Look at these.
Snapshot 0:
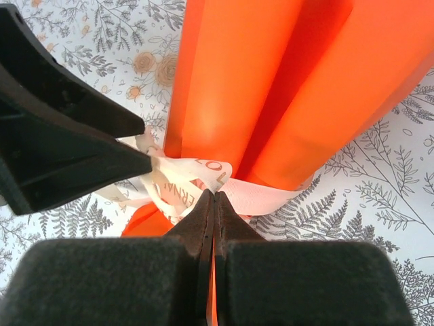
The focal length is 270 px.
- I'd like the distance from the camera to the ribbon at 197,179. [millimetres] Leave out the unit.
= 168
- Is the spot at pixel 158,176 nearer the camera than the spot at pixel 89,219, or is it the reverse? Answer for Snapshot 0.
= spot at pixel 158,176
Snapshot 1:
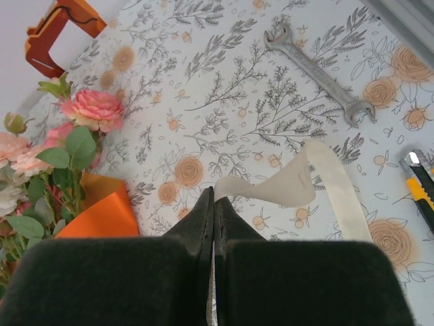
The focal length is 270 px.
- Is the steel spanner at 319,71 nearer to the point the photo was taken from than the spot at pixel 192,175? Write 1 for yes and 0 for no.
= 1
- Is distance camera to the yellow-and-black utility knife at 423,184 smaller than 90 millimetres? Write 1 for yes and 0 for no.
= 0
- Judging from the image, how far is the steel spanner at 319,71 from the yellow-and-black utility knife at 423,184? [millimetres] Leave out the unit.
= 144
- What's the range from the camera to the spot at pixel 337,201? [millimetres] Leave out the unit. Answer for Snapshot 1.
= 263
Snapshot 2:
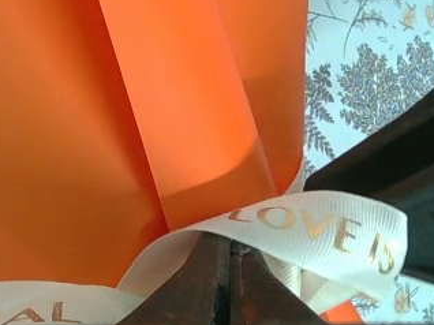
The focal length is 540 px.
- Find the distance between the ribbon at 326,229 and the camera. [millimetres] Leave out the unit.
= 130
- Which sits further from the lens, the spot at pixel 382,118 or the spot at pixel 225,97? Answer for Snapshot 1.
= spot at pixel 225,97
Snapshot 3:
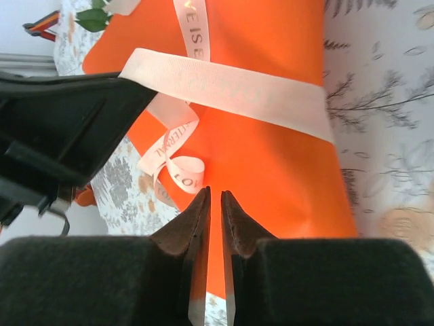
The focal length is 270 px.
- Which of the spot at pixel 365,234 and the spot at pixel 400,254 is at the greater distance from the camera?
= spot at pixel 365,234
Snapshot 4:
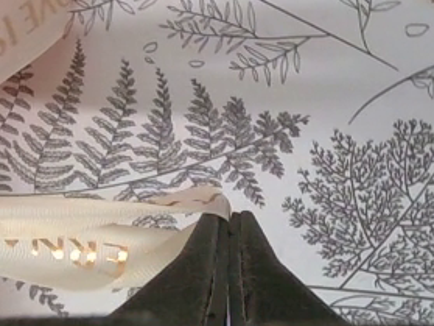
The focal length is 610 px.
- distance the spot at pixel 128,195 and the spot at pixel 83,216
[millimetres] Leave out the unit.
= 50
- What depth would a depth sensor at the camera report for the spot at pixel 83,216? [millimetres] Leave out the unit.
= 166
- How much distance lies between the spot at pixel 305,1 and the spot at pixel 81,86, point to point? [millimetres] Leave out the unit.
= 82
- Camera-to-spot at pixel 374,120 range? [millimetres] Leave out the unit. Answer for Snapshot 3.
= 160
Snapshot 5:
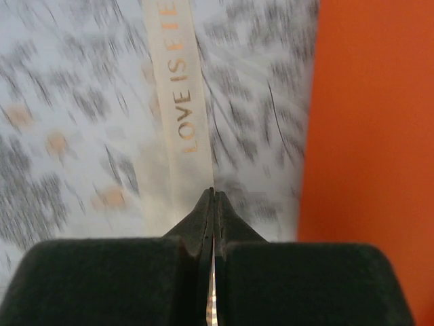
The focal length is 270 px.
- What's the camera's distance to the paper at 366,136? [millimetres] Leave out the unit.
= 132
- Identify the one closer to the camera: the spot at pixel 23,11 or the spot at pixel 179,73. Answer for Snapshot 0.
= spot at pixel 179,73
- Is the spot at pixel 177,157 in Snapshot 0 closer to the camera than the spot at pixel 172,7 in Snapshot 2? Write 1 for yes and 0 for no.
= 0
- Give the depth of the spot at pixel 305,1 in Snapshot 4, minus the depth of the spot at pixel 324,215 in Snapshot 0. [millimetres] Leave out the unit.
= -41
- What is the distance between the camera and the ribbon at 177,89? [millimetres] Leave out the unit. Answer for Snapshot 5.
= 146
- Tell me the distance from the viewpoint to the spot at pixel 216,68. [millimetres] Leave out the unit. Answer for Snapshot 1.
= 329
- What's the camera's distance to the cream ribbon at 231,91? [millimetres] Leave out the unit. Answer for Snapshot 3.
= 150
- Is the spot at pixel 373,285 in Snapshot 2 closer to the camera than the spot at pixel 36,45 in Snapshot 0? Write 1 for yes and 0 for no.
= 1
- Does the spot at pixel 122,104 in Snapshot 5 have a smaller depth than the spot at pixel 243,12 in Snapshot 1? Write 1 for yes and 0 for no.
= 1
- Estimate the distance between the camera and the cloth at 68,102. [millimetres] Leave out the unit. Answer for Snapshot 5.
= 154
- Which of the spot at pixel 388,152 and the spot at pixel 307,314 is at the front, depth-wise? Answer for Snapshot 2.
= spot at pixel 307,314
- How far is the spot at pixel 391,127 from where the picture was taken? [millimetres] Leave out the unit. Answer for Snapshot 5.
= 129
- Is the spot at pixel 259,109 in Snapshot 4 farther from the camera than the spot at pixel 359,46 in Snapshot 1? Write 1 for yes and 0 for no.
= 0
